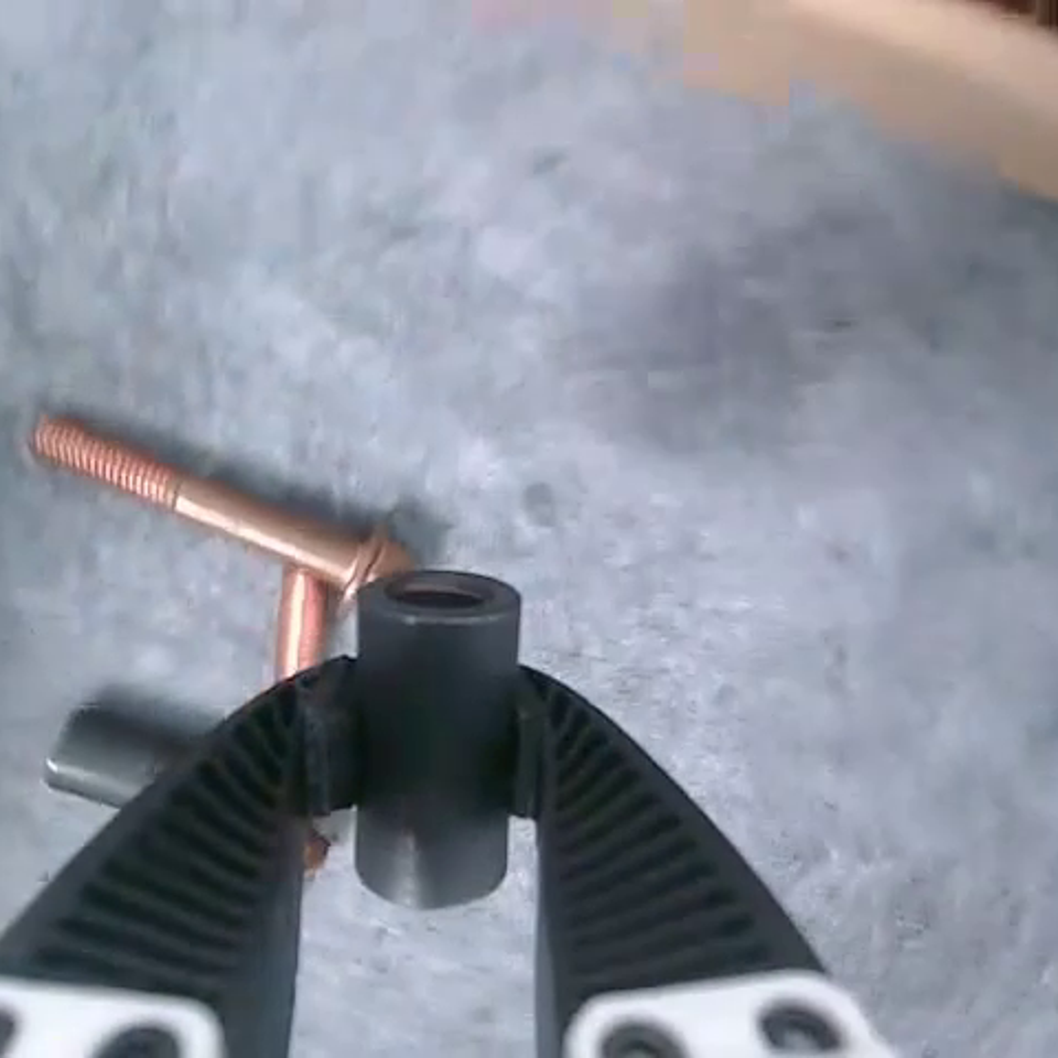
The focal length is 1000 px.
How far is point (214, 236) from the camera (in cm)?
17.8
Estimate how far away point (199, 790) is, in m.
0.103
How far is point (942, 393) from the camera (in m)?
0.190
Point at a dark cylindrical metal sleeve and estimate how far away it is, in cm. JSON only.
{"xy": [439, 633], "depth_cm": 11.3}
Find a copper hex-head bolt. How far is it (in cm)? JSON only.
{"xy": [342, 560], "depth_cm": 19.5}
